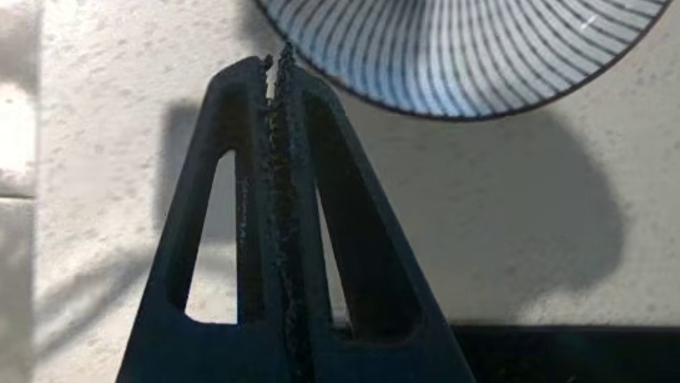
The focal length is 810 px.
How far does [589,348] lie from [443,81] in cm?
14.7

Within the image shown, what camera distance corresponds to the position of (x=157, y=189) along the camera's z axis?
31.3cm

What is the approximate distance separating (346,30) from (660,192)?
0.163m

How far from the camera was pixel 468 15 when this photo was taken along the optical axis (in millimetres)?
315

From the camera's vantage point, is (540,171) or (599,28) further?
(540,171)

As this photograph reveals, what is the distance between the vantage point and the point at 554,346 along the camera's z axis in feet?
1.240

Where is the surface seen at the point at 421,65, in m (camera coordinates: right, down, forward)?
(0.029, -0.048, 0.312)

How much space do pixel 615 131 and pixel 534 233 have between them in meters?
0.054

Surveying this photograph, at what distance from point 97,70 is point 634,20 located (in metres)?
0.200

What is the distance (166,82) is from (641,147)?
0.203 m

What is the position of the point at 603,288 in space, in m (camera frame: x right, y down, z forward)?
(0.112, 0.042, 0.382)

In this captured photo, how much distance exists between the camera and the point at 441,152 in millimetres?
340

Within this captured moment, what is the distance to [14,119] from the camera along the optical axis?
1080 millimetres

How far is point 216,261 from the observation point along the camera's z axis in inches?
12.76

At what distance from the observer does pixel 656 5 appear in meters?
0.313

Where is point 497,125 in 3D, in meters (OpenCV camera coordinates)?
(0.062, -0.028, 0.342)

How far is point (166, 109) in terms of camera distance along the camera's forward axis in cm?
30.6

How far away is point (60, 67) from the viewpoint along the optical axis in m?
0.291

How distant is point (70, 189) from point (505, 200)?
0.181m
